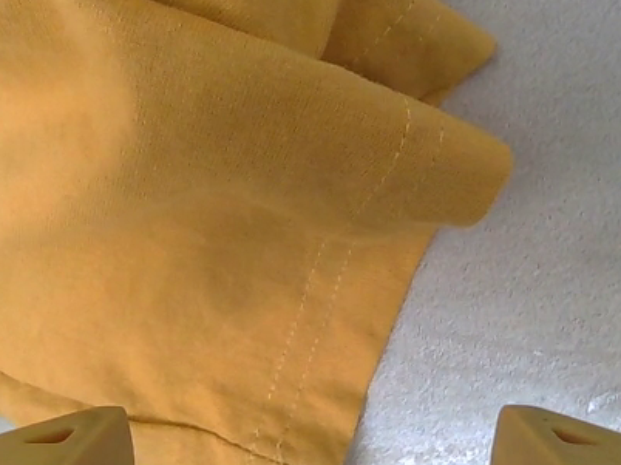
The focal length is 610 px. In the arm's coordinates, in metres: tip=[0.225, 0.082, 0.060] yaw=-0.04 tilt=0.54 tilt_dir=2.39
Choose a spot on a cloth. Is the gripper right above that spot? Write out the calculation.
Cloth: pixel (142, 161)
Where the gripper would land: (405, 338)
Gap right in the picture ~ -0.029 m
Gap up in the picture ~ 0.042 m
Picture right, in the arm's axes = (cos(yaw), sin(yaw)) = (cos(-0.04), sin(-0.04)) = (0.999, -0.040)
Picture up, in the arm's axes = (-sin(yaw), cos(yaw)) = (0.040, 0.999)
Move = gap right * picture right + gap up * picture up = -0.029 * (0.999, -0.040) + 0.042 * (0.040, 0.999) = (-0.027, 0.043) m
Goal = tip + move = (0.225, 0.082) + (-0.027, 0.043) = (0.198, 0.125) m
Length of the move = sqrt((-0.027)**2 + 0.043**2) = 0.051 m
Lined up (within 0.02 m)? 0.051 >= 0.02, so no
